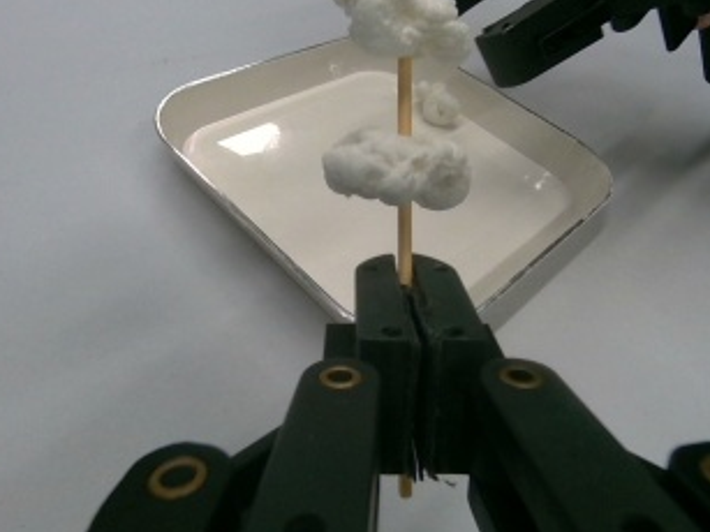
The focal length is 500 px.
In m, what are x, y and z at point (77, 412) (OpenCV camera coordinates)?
(-0.075, 0.040, 0.134)

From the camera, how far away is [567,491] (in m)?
0.050

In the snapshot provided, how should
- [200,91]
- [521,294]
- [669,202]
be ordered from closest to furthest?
1. [521,294]
2. [200,91]
3. [669,202]

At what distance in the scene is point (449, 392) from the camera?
7.7 cm

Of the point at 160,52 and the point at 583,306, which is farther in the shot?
the point at 160,52

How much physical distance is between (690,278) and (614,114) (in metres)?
0.123

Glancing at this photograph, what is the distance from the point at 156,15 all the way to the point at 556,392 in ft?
0.987

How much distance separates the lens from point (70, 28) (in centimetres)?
25.8

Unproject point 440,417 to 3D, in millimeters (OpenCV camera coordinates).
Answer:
(13, 23, 77)

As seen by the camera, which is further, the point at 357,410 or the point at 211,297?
the point at 211,297

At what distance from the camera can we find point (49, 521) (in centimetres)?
11.6

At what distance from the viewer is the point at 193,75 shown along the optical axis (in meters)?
0.247

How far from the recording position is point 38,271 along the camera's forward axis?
0.161 metres

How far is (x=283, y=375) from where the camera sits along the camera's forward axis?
15.0 cm

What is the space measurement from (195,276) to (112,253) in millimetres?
30

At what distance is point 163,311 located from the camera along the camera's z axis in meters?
0.158

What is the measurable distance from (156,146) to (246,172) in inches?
1.61

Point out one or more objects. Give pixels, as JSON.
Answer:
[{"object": "thin wooden skewer", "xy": [405, 227]}]
